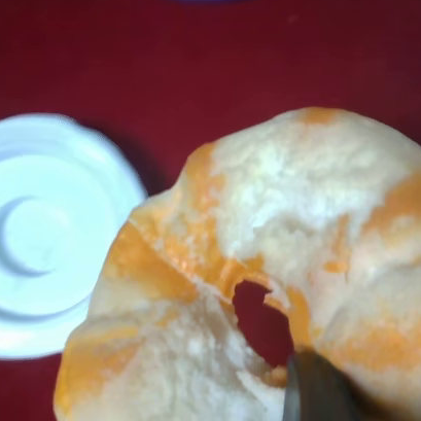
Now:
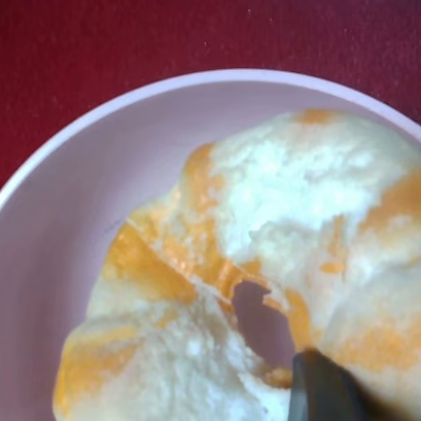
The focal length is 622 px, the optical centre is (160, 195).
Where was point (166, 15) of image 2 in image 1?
out of view
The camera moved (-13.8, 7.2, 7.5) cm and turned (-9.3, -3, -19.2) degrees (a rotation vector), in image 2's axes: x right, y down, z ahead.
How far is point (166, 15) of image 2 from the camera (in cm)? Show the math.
In image 1: out of view, so can't triangulate
Depth ≈ 23.4 cm
